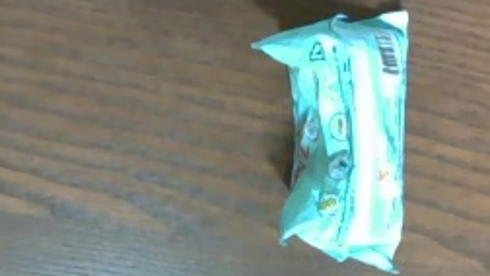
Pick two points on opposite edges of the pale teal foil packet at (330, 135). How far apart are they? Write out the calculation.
Actual size ≈ 10.5 cm
Edge pixels: (330, 20), (330, 253)
Apparent size = 253 − 20 = 233 px
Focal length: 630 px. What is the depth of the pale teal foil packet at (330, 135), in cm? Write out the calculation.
Distance = focal length × actual size ÷ apparent size = 630 × 10.5 ÷ 233 = 28.4 cm
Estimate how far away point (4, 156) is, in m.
0.313
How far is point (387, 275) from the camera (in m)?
0.320
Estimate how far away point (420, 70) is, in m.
0.327
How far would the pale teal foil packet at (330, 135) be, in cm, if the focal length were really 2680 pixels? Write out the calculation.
Distance = focal length × actual size ÷ apparent size = 2680 × 10.5 ÷ 233 = 120.8 cm
